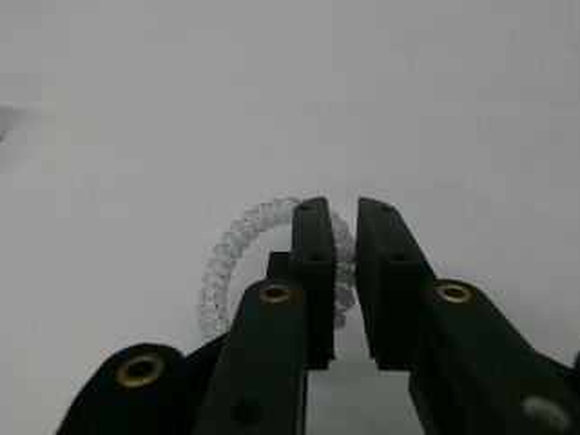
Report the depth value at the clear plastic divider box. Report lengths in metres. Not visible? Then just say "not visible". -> not visible
Point to a coil, then give the depth in metres. Not visible? Then just say "not visible". -> (234, 245), 0.120 m
If I'm looking through this camera, how far away is the spot at pixel (57, 173) (metres)? -> 0.220
So how far away from us is the spot at pixel (0, 397) in this picture (metres)? -> 0.145
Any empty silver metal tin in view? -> no
